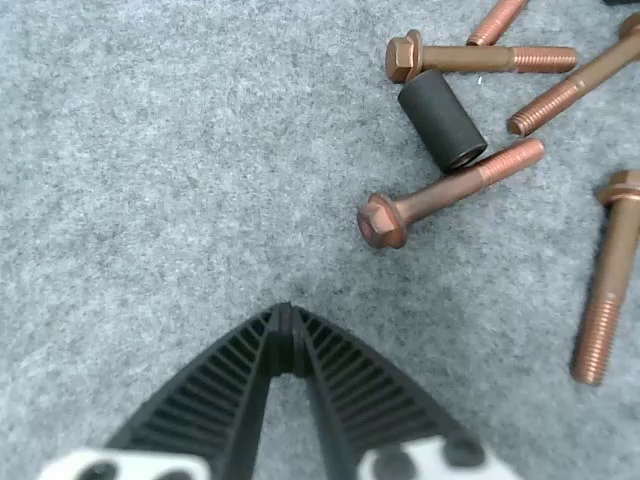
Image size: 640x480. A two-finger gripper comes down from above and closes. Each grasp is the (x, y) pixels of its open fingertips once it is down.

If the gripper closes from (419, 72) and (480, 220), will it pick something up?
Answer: No

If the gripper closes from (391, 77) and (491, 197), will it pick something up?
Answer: No

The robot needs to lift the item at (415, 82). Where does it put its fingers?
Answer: [[330, 238], [473, 104]]

